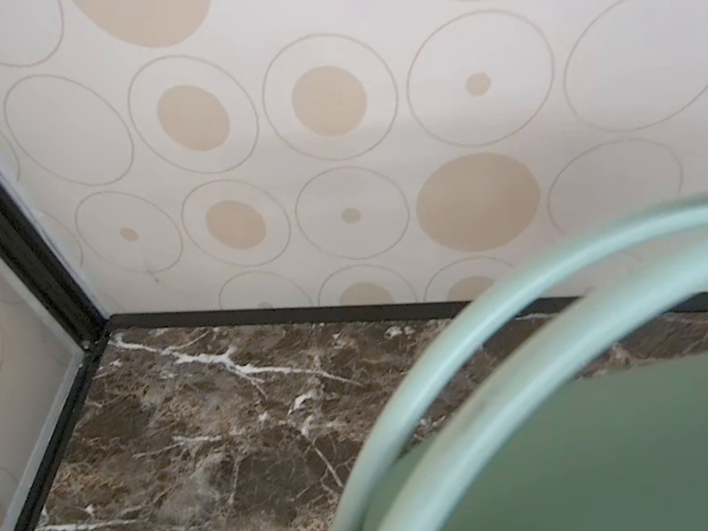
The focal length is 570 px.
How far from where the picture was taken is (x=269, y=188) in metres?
0.504

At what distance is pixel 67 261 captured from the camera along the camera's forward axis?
23.18 inches

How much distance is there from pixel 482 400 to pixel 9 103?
0.504 metres

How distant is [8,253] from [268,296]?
25.3cm

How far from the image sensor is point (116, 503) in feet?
1.584

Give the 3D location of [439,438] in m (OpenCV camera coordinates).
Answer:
(0.010, 0.020, 0.069)

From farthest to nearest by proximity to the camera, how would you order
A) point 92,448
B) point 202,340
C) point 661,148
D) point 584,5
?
point 202,340 > point 92,448 > point 661,148 > point 584,5

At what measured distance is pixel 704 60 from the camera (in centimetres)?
40.0

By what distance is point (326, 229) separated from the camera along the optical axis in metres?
0.535

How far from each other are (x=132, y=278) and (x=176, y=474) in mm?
210

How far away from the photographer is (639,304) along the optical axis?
0.069m

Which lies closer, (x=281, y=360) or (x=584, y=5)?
(x=584, y=5)

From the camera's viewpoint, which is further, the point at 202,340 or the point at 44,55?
the point at 202,340

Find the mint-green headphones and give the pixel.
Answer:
(676, 526)

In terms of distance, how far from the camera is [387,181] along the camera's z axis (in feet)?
1.608

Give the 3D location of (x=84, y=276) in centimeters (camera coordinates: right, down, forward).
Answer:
(-29.2, 1.2, 60.5)

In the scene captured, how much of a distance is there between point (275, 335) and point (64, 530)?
243 mm

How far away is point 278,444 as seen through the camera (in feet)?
1.625
